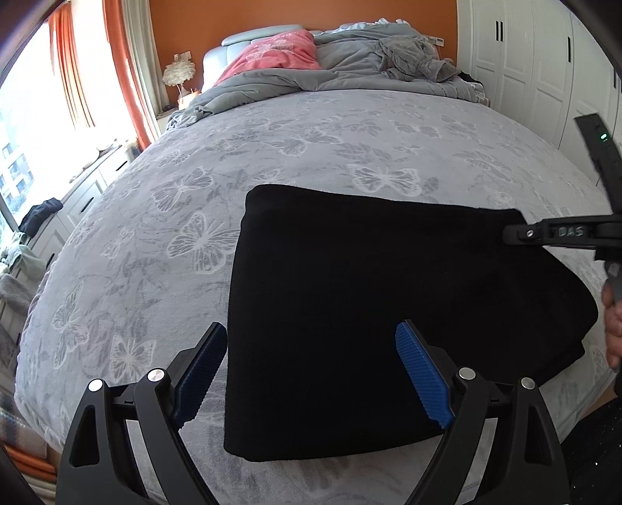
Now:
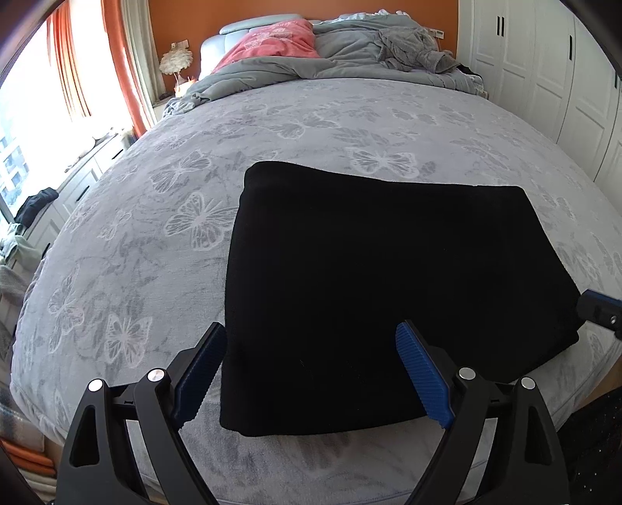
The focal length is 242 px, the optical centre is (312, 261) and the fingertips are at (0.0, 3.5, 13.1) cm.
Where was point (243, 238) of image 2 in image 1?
[245, 262]
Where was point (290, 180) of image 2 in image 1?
[291, 203]
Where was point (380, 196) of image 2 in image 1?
[380, 217]
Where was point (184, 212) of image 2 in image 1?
[186, 233]
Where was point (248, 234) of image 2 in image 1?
[250, 257]
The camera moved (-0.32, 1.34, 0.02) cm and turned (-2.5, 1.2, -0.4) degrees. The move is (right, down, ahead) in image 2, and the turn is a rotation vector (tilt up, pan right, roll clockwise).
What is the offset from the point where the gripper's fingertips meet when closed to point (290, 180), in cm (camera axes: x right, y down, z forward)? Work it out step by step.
Match in image 1: (291, 203)
Lens distortion: too large to triangulate
Estimated depth ≈ 19.8 cm
Right of the camera ≈ -1.9 cm
Down from the camera ≈ -6.9 cm
Offset = (right, down, depth) - fingertips = (-1.9, -6.9, 19.8) - (0.0, 3.5, 13.1) = (-1.9, -10.4, 6.7) cm
Would closing now pinch that exact spot? no
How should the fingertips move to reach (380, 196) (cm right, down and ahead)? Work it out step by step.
Match in image 1: (380, 217)
Lens distortion: too large to triangulate
Estimated depth ≈ 19.1 cm
Right of the camera ≈ 5.6 cm
Down from the camera ≈ -5.4 cm
Offset = (right, down, depth) - fingertips = (5.6, -5.4, 19.1) - (0.0, 3.5, 13.1) = (5.6, -8.9, 6.0) cm
Would closing now pinch that exact spot? no
